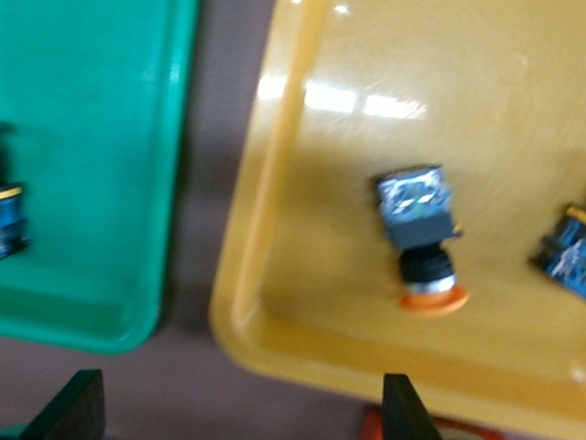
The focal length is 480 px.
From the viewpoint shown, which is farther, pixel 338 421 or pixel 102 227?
pixel 338 421

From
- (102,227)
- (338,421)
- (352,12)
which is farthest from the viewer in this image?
(338,421)

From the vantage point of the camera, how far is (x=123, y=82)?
0.266m

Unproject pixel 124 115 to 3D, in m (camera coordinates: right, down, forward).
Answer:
(-0.097, -0.060, 0.269)

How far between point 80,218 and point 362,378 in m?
0.191

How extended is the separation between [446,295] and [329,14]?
0.168m

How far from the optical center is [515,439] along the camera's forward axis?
309mm

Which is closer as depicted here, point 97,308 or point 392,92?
point 392,92

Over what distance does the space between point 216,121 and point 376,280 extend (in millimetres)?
133

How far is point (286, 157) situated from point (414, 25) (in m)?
0.101

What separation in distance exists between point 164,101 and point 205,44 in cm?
4.1

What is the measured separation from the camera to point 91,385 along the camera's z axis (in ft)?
0.456

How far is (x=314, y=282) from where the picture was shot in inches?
11.34

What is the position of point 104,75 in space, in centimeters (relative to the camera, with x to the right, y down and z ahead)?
(-10.7, -8.2, 26.5)

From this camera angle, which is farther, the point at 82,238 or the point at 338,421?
the point at 338,421

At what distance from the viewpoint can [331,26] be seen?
259 mm

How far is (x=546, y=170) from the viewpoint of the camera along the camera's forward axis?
0.274 m

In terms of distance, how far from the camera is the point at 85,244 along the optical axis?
0.285m

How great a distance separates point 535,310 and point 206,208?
20.8cm

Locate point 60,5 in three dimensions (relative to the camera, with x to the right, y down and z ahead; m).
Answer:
(-0.130, -0.120, 0.258)

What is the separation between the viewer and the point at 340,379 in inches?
10.74

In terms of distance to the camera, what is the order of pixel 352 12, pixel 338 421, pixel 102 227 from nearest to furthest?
pixel 352 12 → pixel 102 227 → pixel 338 421

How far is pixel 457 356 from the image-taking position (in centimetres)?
29.8
